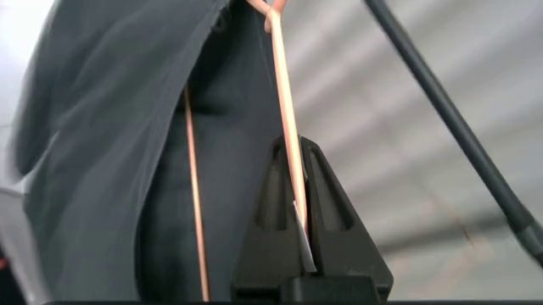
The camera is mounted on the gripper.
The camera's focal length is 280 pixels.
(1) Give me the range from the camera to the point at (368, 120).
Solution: 41.6 inches
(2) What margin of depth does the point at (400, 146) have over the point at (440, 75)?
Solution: 5.9 inches
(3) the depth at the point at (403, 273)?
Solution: 43.8 inches
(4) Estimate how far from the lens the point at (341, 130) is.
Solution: 44.8 inches
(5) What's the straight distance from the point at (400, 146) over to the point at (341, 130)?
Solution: 9.3 inches
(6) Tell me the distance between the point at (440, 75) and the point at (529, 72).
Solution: 8.2 inches
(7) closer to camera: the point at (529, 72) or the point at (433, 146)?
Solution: The point at (529, 72)
